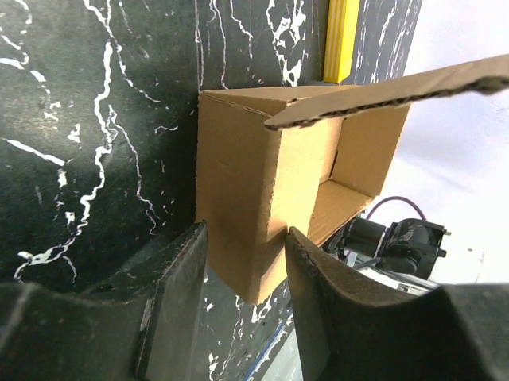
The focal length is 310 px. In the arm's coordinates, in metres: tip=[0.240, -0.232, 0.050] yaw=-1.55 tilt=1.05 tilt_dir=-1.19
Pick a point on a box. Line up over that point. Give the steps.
Box: pixel (290, 156)
Spot straight below the gripper: (223, 223)
Gap right in the picture ≈ 0.006 m
Gap up in the picture ≈ 0.042 m
Picture right, in the arm's axes = (cos(yaw), sin(yaw)) = (cos(-1.55), sin(-1.55)) = (0.021, -1.000)
Picture up, in the arm's axes = (-sin(yaw), cos(yaw)) = (1.000, 0.021)
Move = gap right × picture right + gap up × picture up = 0.006 × (0.021, -1.000) + 0.042 × (1.000, 0.021) = (0.042, -0.005) m
Target = tip + move = (0.240, -0.232) + (0.042, -0.005) = (0.282, -0.237) m
Distance to move = √(0.042² + (-0.005)²) = 0.042 m
Already lined up (within 0.02 m)? 0.042 ≥ 0.02, so no
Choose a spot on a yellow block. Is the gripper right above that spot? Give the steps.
Yellow block: pixel (343, 11)
Spot straight below the gripper: (223, 223)
Gap right in the picture ≈ 0.167 m
Gap up in the picture ≈ 0.089 m
Picture right, in the arm's axes = (cos(yaw), sin(yaw)) = (cos(-1.55), sin(-1.55)) = (0.021, -1.000)
Picture up, in the arm's axes = (-sin(yaw), cos(yaw)) = (1.000, 0.021)
Move = gap right × picture right + gap up × picture up = 0.167 × (0.021, -1.000) + 0.089 × (1.000, 0.021) = (0.093, -0.165) m
Target = tip + move = (0.240, -0.232) + (0.093, -0.165) = (0.333, -0.397) m
Distance to move = √(0.093² + (-0.165)²) = 0.189 m
Lined up (within 0.02 m)? 0.189 ≥ 0.02, so no
